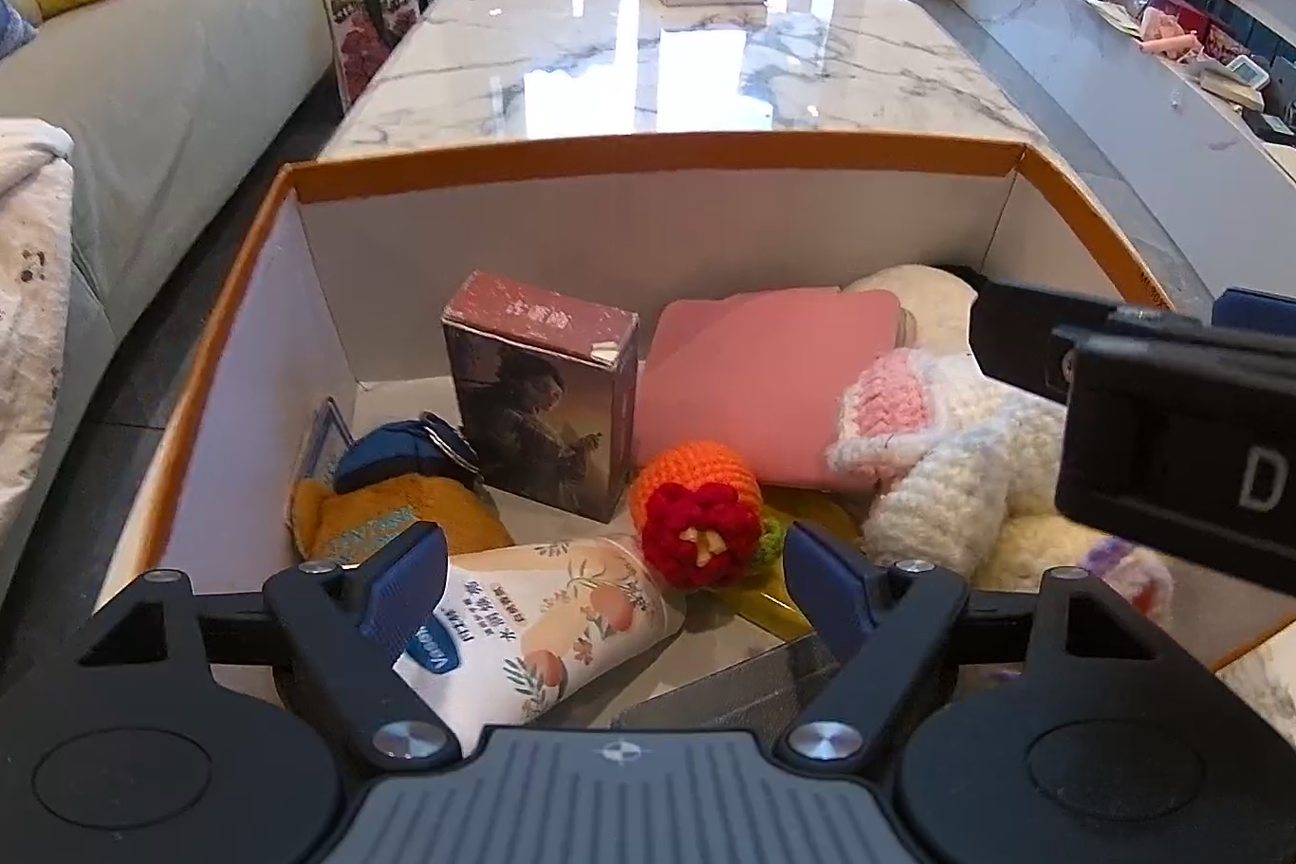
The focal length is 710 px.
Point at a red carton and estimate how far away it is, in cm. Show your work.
Position in the image: (545, 367)
Endpoints: (451, 371), (631, 421)
Size in the image = √((631 - 451)² + (421 - 371)²) = 187 px
Real size ≈ 5.8 cm
Depth = focal length · real size / size in the image = 710 · 5.8 / 187 = 22.0 cm
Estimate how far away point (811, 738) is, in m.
0.060
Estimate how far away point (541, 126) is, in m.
0.460
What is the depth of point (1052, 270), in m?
0.236
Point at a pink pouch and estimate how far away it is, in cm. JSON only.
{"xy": [755, 371], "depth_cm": 23.9}
